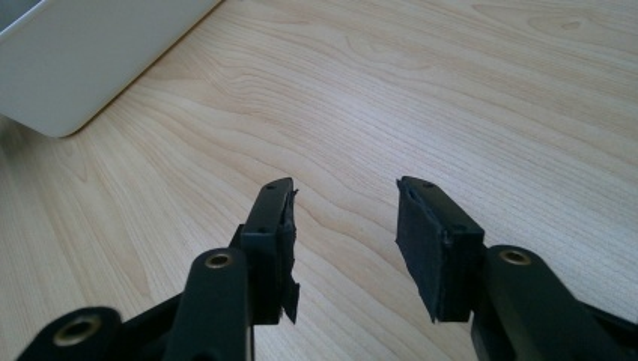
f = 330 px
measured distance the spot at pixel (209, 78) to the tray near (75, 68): 11.7 cm
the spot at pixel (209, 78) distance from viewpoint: 29.3 cm
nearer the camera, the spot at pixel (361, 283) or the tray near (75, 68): The spot at pixel (361, 283)
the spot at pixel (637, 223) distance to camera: 14.5 cm
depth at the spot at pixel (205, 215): 22.3 cm
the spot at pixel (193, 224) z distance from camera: 22.3 cm
